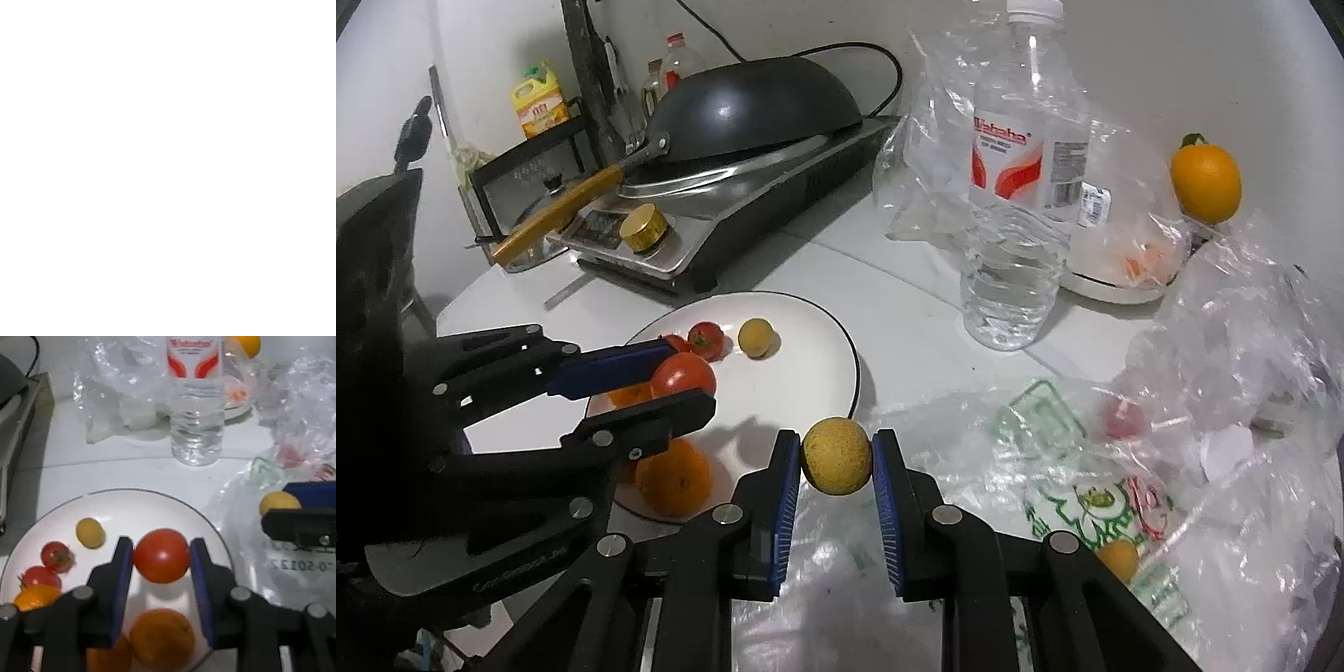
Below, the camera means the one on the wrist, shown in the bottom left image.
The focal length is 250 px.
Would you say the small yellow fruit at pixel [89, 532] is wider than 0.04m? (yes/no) No
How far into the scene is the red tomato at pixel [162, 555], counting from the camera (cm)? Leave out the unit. 11.1
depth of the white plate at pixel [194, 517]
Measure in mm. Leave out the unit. 203
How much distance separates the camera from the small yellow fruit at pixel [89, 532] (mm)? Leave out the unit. 206
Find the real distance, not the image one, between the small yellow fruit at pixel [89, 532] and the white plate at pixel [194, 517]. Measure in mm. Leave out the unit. 89
